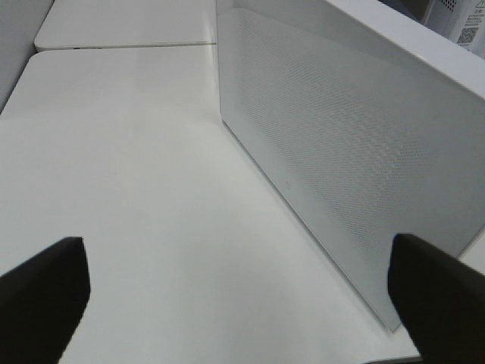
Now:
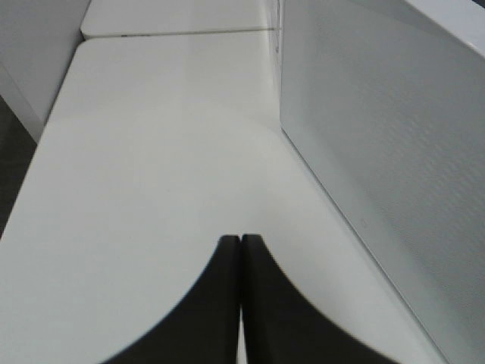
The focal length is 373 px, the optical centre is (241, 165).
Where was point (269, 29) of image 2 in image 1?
[212, 43]
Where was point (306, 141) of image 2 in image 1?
[241, 125]
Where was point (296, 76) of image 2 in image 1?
[229, 66]
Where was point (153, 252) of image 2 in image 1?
[102, 226]
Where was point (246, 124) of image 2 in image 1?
[190, 118]
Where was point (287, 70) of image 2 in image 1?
[222, 63]
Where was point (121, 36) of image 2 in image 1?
[73, 48]
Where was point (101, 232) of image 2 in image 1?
[50, 211]
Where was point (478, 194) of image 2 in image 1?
[355, 122]
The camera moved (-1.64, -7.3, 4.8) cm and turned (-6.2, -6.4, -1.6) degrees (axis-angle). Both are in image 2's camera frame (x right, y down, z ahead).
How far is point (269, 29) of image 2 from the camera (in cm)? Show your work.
In image 1: (212, 43)
Lens distortion: small
Corrected for the turn = (212, 43) rotated by (6.2, 6.4, 1.6) degrees = (258, -3)
Disparity in y = -3 - 29 = -32 px
Pixels from centre = -3 - 165 = -168 px
Depth = (focal length * move down - pixels from centre * move ahead) / disparity = (373 * (-7.3) - (-168) * 4.8) / (-32) = (-2722.9 - (-806.4)) / (-32) = -1916.5 / (-32) = 59.9 cm
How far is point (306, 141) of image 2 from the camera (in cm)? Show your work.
In image 1: (241, 125)
Lens distortion: small
Corrected for the turn = (241, 125) rotated by (6.2, 6.4, 1.6) degrees = (285, 84)
Disparity in y = 84 - 141 = -57 px
Pixels from centre = 84 - 165 = -81 px
Depth = (focal length * move down - pixels from centre * move ahead) / disparity = (373 * (-7.3) - (-81) * 4.8) / (-57) = (-2722.9 - (-388.8)) / (-57) = -2334.1 / (-57) = 40.9 cm
